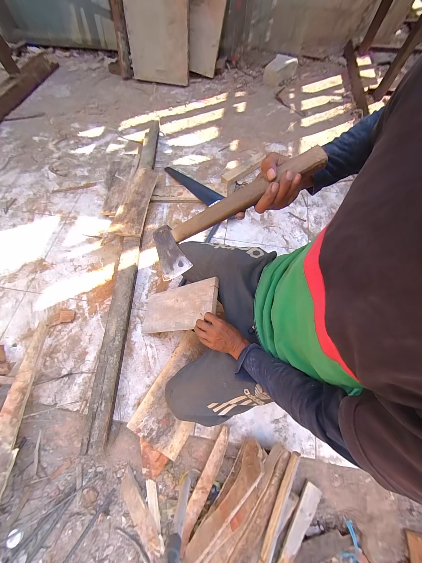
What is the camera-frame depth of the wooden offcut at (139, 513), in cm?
59.7
